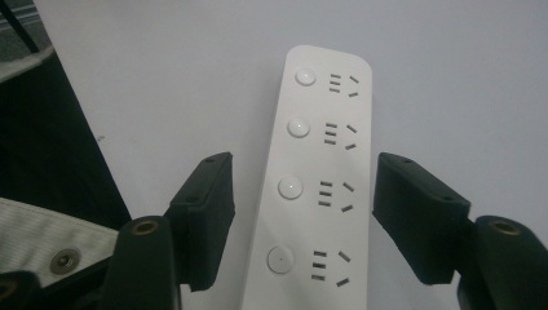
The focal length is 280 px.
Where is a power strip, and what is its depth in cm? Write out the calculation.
Position in the image: (317, 187)
Edge pixels: (265, 177), (368, 181)
Size in the image = √((368 − 265)² + (181 − 177)²) = 103 px
True size ≈ 6.6 cm
Distance = focal length × true size ÷ size in the image = 280 × 6.6 ÷ 103 = 17.9 cm
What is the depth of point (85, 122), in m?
0.22
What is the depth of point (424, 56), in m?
0.27
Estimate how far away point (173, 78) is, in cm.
22.7
